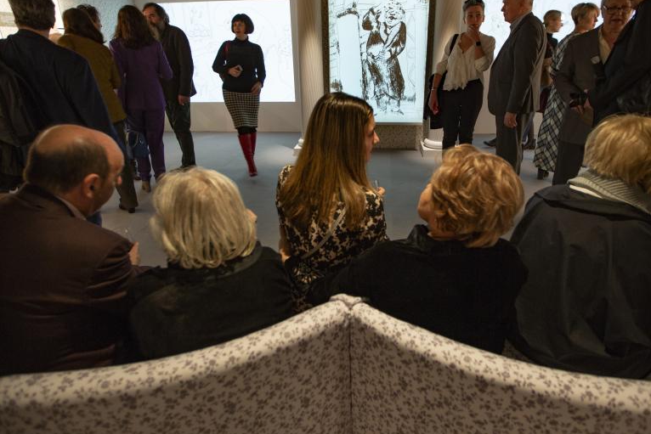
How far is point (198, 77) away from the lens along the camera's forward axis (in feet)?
21.0

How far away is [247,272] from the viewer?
94 cm

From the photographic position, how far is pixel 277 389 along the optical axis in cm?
88

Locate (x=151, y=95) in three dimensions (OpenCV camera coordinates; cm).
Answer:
(-149, -105, 336)

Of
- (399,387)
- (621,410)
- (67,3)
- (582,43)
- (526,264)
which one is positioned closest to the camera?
(621,410)

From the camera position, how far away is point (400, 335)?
0.83 meters

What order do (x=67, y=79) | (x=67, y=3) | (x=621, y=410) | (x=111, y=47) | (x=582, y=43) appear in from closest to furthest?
(x=621, y=410), (x=67, y=79), (x=582, y=43), (x=111, y=47), (x=67, y=3)

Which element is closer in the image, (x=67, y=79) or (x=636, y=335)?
(x=636, y=335)

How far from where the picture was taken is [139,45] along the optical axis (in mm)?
3206

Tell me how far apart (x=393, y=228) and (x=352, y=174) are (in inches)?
63.0

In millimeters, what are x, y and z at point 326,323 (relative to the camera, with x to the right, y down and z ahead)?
(4, 232, 869)

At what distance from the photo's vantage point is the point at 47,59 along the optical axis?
2.10 metres

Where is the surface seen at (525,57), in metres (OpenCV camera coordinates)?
(1.43, -1.14, 2.69)

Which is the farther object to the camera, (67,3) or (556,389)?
(67,3)

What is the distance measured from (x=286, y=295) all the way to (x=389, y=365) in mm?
306

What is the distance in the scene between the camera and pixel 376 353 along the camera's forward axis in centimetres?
90

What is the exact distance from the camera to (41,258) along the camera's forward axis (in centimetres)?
88

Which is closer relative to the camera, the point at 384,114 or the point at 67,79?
the point at 67,79

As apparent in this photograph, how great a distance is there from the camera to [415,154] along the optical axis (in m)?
4.88

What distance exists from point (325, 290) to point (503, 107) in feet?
8.33

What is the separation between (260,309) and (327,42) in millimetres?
4391

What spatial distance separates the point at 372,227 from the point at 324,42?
13.2ft

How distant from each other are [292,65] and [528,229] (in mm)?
5695
